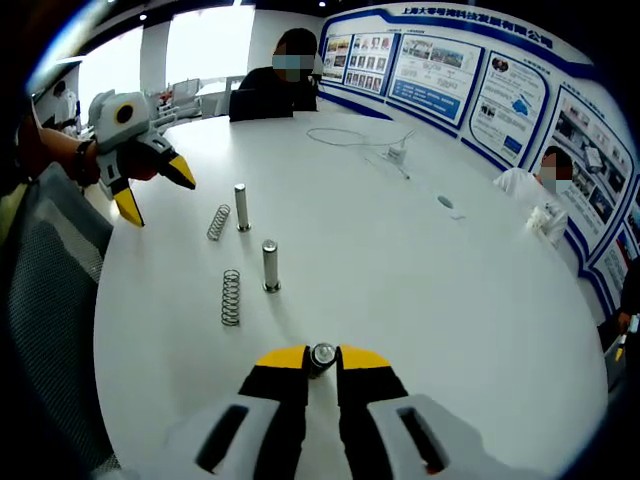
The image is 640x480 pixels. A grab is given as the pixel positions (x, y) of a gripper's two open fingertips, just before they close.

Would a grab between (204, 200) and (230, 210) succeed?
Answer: No

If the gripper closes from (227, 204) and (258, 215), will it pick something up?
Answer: Yes

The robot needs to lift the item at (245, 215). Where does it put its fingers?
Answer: [[222, 213], [260, 206]]

